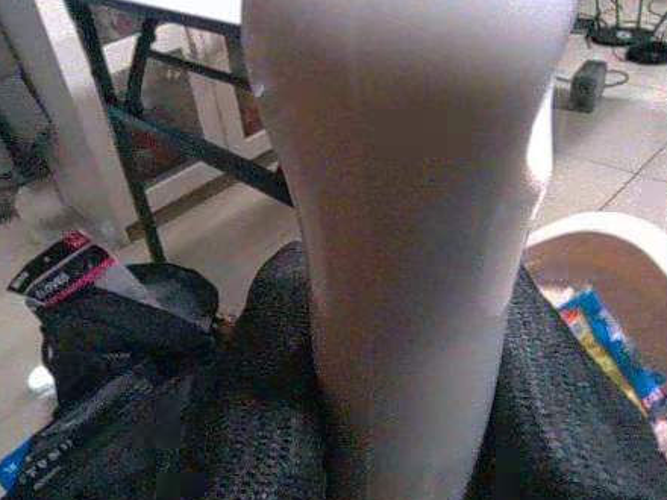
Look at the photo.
Of the surface at (x=38, y=308) and the surface at (x=652, y=256), which has the smaller depth? -> The surface at (x=652, y=256)
Q: distance between the surface at (x=38, y=308) and the surface at (x=125, y=467) (inches)? -> 11.3 inches
What's the distance from my viewpoint to the surface at (x=78, y=476) (inches)? -> 30.1 inches
Is it the surface at (x=114, y=329) or the surface at (x=551, y=279) that's closer to the camera? -> The surface at (x=551, y=279)
How much deeper does the surface at (x=125, y=467) sit in the image than the surface at (x=325, y=494) (inches)? -> 27.7 inches
